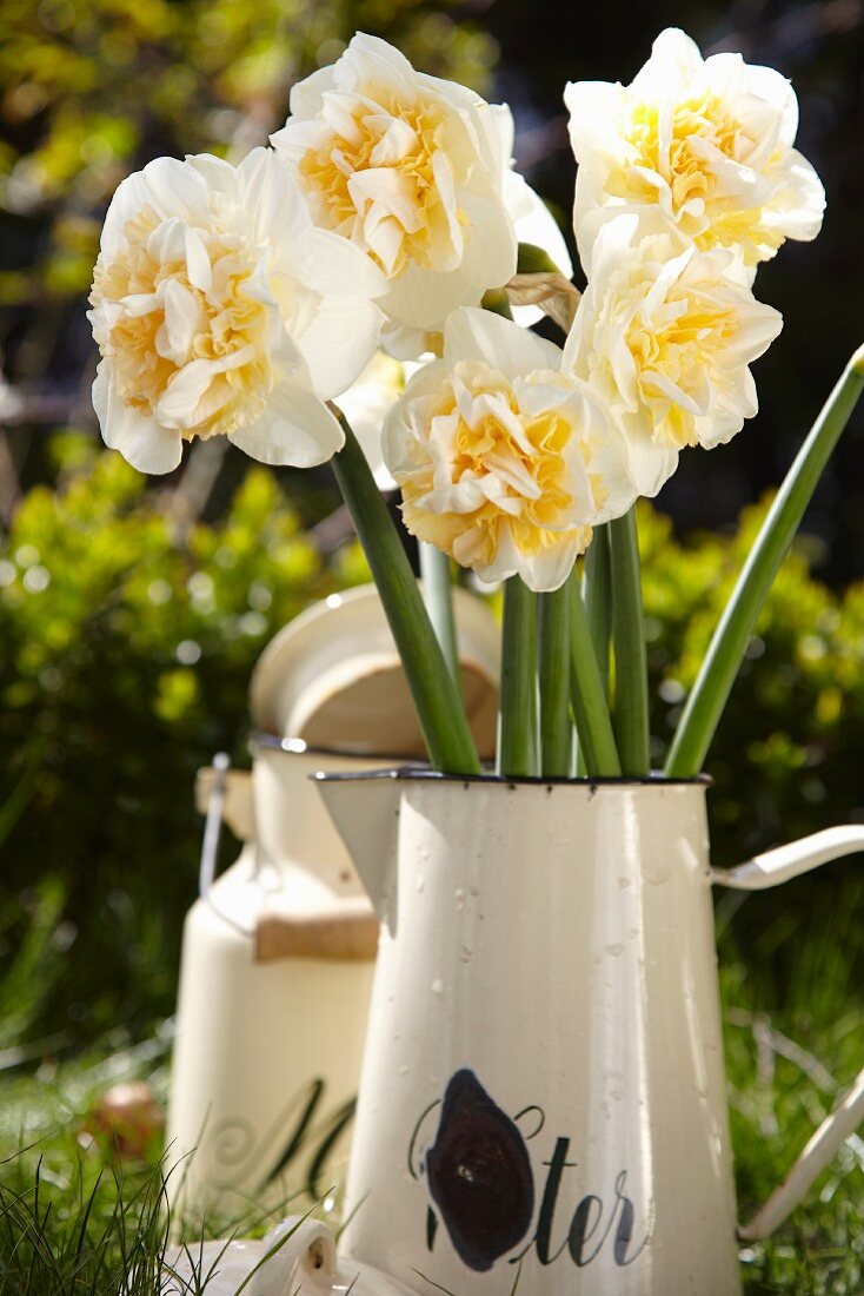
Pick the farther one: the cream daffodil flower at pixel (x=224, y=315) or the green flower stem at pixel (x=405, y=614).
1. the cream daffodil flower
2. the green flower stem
2. the green flower stem
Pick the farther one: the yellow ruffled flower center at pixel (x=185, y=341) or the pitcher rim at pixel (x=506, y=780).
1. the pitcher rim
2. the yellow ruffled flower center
1. the pitcher rim
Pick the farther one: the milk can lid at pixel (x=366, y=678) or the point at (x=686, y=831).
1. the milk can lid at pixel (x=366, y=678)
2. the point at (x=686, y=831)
1. the milk can lid at pixel (x=366, y=678)
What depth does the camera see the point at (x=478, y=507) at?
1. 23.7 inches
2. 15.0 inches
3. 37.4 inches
1. 23.7 inches
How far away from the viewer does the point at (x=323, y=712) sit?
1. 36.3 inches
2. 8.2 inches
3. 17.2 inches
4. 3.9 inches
1. 36.3 inches
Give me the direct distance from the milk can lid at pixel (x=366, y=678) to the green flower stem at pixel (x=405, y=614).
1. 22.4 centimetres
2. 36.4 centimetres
1. 22.4 centimetres
